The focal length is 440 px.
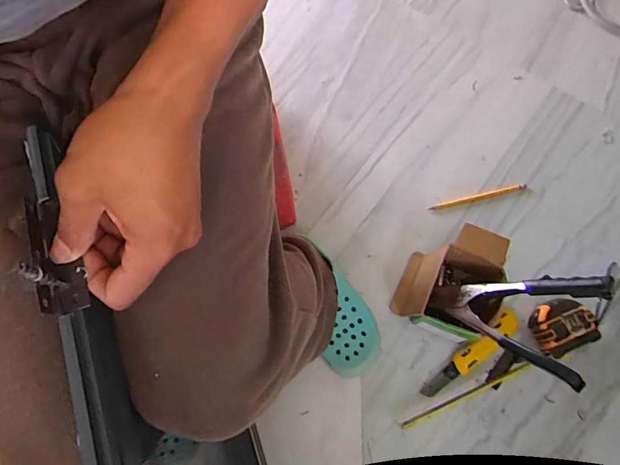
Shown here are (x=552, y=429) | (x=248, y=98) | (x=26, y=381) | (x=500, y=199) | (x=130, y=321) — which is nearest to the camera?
(x=26, y=381)

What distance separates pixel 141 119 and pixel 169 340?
0.141 metres

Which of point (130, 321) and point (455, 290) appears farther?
point (455, 290)

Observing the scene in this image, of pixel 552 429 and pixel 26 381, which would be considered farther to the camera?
pixel 552 429

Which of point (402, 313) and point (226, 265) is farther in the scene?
point (402, 313)

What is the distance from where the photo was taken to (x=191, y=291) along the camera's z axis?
0.909ft

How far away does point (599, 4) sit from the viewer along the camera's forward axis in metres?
1.040

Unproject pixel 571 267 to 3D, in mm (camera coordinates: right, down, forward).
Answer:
(494, 67, 849)

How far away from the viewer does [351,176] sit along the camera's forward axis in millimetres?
826

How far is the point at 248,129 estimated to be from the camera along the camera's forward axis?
328 mm

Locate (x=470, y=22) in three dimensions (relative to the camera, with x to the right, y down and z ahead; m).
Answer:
(0.342, -0.449, 0.949)

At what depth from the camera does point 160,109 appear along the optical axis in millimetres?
211

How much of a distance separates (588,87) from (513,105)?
0.670 feet

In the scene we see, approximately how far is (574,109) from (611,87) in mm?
111

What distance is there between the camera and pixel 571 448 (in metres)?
0.708

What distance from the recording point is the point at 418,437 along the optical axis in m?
0.709

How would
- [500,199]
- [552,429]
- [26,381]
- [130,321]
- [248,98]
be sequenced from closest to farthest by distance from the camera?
[26,381]
[130,321]
[248,98]
[552,429]
[500,199]

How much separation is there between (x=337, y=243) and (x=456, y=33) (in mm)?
522

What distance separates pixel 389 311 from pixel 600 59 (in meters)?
0.730

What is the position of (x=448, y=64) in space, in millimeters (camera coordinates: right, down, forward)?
(285, -348, 916)

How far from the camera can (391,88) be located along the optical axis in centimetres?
89.5

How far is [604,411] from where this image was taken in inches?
28.78

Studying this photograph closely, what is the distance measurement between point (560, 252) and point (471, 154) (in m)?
0.255
